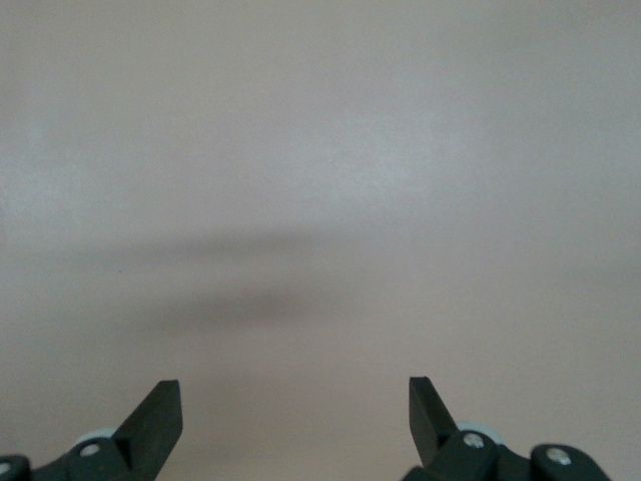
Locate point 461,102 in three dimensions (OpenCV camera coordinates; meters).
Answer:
(0.190, -0.192, 0.531)

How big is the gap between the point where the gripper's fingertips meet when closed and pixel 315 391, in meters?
0.443

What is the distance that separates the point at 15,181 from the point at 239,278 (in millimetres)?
337

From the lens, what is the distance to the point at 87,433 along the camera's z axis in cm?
57.6

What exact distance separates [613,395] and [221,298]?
1.994ft

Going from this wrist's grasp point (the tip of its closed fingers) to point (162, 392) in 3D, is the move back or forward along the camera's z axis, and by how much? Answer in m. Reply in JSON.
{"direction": "back", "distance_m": 0.027}

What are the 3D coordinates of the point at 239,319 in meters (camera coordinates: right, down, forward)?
(-0.121, 0.112, 0.562)

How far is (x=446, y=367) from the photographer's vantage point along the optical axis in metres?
0.576

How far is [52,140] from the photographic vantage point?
0.527 meters

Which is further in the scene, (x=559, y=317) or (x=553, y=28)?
(x=559, y=317)

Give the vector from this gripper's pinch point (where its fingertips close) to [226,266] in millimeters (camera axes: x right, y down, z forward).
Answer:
(-126, -26, 389)

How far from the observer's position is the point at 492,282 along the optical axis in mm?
562

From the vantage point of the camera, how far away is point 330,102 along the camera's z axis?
52.8 cm

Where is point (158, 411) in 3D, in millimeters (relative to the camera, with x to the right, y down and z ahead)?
(-55, 56, 128)

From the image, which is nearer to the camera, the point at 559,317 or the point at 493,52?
the point at 493,52

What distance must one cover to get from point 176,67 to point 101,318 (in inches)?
14.54

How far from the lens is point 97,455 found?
3.95 inches

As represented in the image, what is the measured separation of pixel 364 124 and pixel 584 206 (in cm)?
33.7

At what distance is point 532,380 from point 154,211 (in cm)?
60.7

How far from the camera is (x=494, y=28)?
0.520 meters

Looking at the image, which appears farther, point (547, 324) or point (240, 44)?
point (547, 324)

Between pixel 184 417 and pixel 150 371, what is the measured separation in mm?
86

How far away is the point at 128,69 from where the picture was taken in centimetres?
51.8

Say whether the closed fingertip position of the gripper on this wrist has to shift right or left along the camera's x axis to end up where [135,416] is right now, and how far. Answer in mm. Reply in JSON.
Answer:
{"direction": "left", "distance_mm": 48}

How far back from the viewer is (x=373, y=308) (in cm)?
56.3
